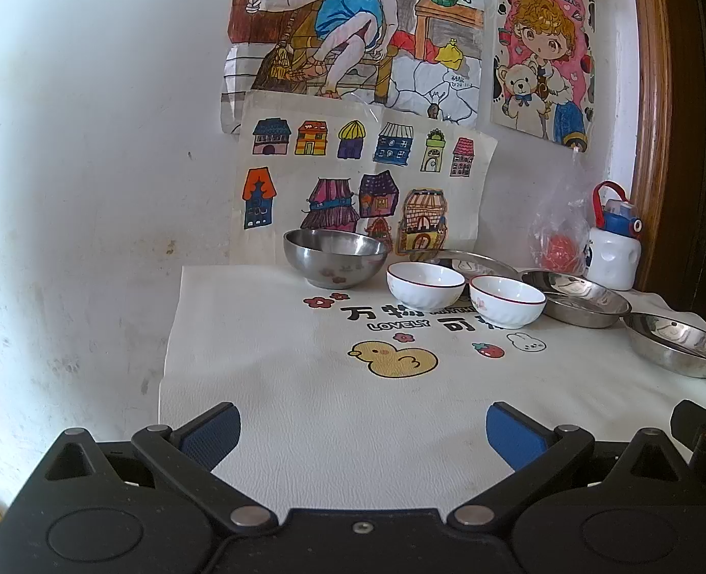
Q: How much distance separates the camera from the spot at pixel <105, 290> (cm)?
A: 45.2cm
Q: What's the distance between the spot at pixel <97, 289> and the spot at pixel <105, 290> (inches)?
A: 0.5in
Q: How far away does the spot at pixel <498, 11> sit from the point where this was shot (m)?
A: 0.475m
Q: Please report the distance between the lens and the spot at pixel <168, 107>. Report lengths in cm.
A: 40.5cm
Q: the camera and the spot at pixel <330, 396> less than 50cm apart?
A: yep
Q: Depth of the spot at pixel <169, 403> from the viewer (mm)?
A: 224mm
